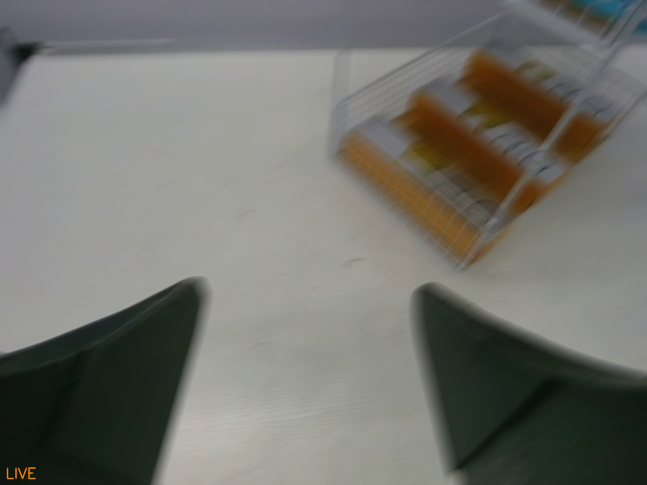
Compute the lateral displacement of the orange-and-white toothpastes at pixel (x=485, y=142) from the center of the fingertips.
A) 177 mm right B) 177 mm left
A) 177 mm right
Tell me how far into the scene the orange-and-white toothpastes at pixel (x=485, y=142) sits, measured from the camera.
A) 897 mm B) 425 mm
B) 425 mm
